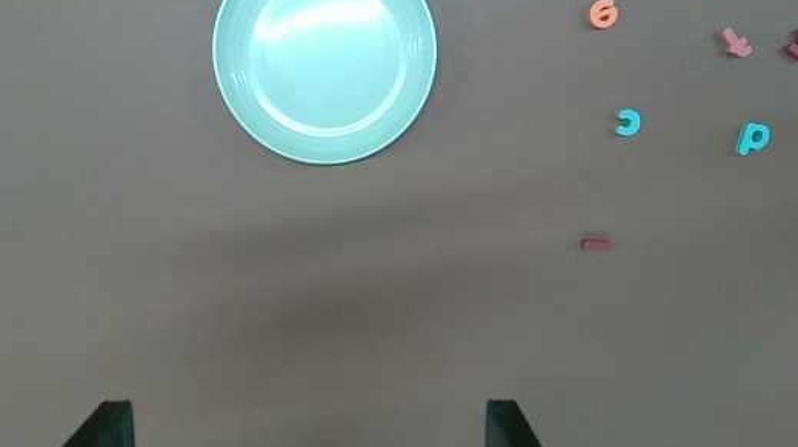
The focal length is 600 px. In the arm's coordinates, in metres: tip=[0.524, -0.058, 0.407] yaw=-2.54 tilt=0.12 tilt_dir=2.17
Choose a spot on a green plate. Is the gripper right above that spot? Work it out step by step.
Green plate: pixel (325, 36)
Going straight down, the gripper lands at: (337, 165)
Offset right in the picture ≈ -0.009 m
Offset up in the picture ≈ 0.120 m
Picture right, in the arm's axes = (cos(yaw), sin(yaw)) = (cos(-2.54), sin(-2.54)) = (-0.824, -0.566)
Picture up, in the arm's axes = (-sin(yaw), cos(yaw)) = (0.566, -0.824)
Move = offset right × picture right + offset up × picture up = -0.009 × (-0.824, -0.566) + 0.120 × (0.566, -0.824) = (0.075, -0.094) m
Target = tip + move = (0.524, -0.058) + (0.075, -0.094) = (0.599, -0.152) m
Distance to move = √(0.075² + (-0.094)²) = 0.120 m
Lined up (within 0.02 m)? 0.120 ≥ 0.02, so no
